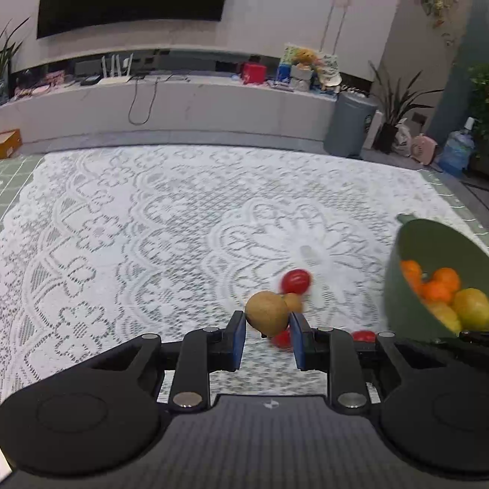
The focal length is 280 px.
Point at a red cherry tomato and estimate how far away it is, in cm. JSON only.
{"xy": [297, 281], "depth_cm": 28.7}
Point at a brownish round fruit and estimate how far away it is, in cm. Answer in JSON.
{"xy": [266, 309], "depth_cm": 14.9}
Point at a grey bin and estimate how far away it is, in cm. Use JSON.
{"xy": [354, 111], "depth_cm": 145.0}
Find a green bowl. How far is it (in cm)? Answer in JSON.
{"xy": [431, 243], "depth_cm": 33.9}
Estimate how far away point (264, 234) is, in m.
0.36
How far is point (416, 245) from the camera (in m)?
0.34
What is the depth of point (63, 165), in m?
0.40
